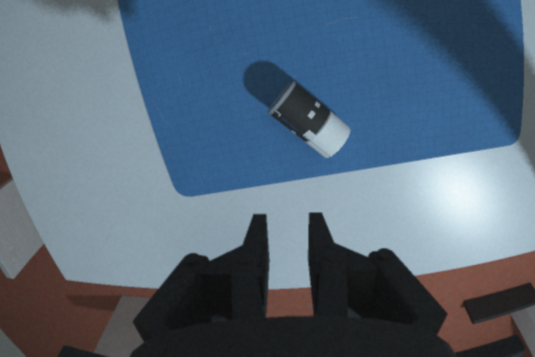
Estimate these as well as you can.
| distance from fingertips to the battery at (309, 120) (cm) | 13.0 |
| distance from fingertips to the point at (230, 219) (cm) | 20.5 |
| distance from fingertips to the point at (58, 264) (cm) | 44.8 |
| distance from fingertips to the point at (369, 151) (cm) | 17.9 |
